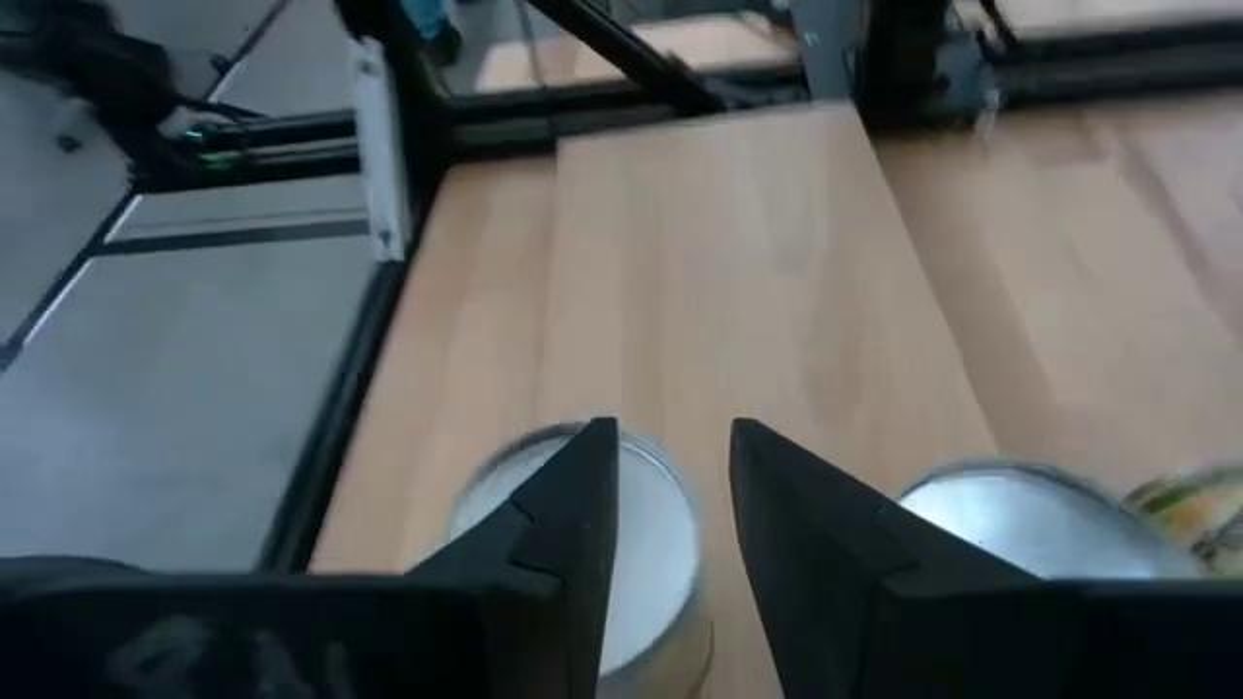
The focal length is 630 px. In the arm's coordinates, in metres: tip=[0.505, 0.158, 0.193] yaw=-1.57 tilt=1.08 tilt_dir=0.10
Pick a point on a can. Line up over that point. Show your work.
Can: pixel (657, 624)
Spot straight below the gripper: (705, 567)
Error right in the picture ~ -0.012 m
Error up in the picture ~ -0.012 m
Picture right, in the arm's axes = (cos(yaw), sin(yaw)) = (cos(-1.57), sin(-1.57)) = (0.001, -1.000)
Picture up, in the arm's axes = (-sin(yaw), cos(yaw)) = (1.000, 0.001)
Move = error right * picture right + error up * picture up = -0.012 * (0.001, -1.000) + (-0.012) * (1.000, 0.001) = (-0.012, 0.012) m
Target = tip + move = (0.505, 0.158) + (-0.012, 0.012) = (0.493, 0.170) m
Length of the move = sqrt((-0.012)**2 + 0.012**2) = 0.017 m
Lined up before moving (within 0.02 m)? 0.017 < 0.02, so yes
